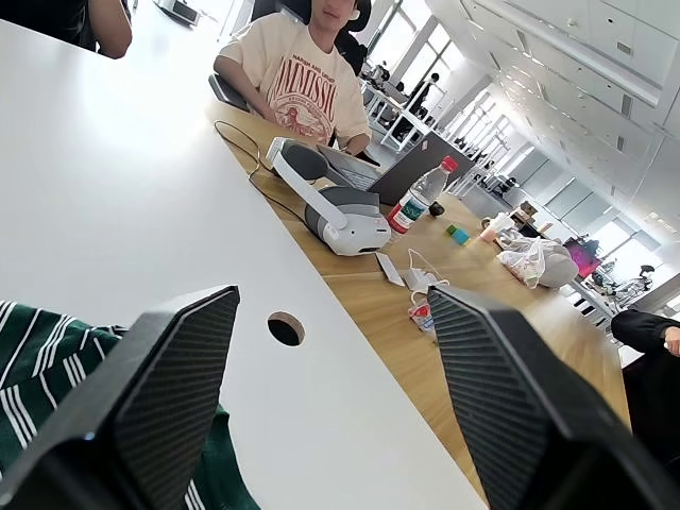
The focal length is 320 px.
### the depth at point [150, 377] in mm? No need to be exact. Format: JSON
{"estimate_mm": 61}

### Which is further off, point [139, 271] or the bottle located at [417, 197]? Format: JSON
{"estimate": "bottle located at [417, 197]"}

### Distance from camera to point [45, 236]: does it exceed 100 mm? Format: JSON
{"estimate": true}

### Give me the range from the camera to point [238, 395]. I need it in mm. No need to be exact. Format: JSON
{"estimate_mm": 284}

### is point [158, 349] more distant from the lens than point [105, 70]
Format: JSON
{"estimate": false}

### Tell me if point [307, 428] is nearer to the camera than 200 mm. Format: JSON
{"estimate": false}

